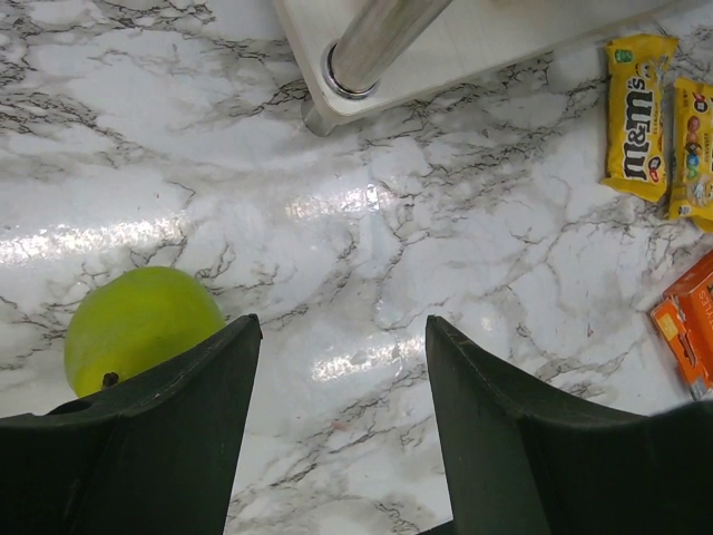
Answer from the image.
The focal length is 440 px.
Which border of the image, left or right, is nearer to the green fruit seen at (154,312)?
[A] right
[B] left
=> [B]
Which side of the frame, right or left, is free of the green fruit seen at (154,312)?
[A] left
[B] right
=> [B]
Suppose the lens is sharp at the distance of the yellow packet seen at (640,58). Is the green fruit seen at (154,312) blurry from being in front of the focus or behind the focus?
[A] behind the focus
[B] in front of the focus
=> [B]
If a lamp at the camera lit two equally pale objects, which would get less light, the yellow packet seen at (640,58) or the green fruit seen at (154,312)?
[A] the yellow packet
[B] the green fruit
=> [A]
